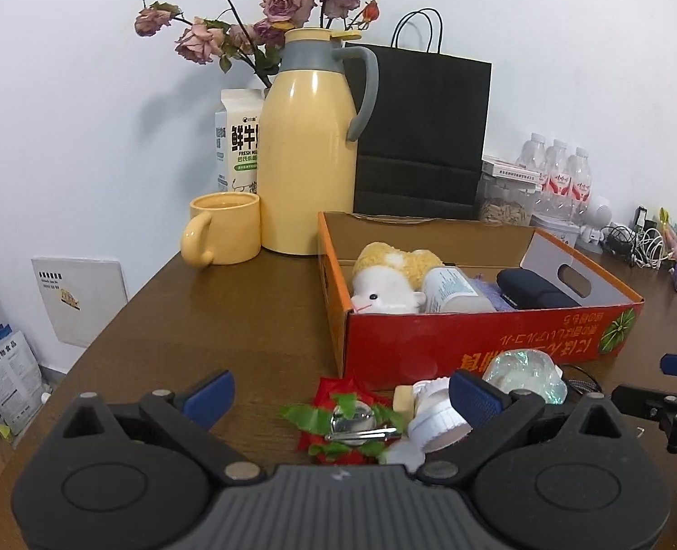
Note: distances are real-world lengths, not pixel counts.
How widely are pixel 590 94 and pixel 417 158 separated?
50.0cm

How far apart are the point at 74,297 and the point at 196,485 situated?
3.590 ft

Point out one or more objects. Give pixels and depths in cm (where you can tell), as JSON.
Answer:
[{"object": "white bottle", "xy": [453, 289], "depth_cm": 25.2}, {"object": "crinkly clear wrapper", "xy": [525, 371]}, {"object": "milk carton", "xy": [237, 140], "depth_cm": 46.9}, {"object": "dark blue case", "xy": [534, 289], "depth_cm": 31.9}, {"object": "yellow mug", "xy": [221, 236], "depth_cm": 40.2}, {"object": "plush toy", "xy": [389, 281], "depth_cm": 29.5}]

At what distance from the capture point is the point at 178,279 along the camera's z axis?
0.380 metres

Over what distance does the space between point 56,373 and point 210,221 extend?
1.227 meters

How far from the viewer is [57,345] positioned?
0.912m

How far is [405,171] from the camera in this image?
548 millimetres

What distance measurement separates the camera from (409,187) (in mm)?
558

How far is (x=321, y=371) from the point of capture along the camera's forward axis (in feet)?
0.850

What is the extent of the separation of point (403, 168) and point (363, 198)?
0.086 meters

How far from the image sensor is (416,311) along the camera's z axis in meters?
0.269

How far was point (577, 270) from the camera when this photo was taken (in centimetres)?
35.8

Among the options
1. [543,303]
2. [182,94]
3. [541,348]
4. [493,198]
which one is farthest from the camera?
[182,94]

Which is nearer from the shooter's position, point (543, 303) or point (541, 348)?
point (541, 348)

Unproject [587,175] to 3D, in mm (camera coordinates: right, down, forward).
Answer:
(552, -227, 579)

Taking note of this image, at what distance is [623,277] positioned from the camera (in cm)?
50.4

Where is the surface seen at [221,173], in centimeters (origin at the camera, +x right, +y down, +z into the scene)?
(-19.2, -16.8, 51.4)

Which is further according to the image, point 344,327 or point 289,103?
point 289,103
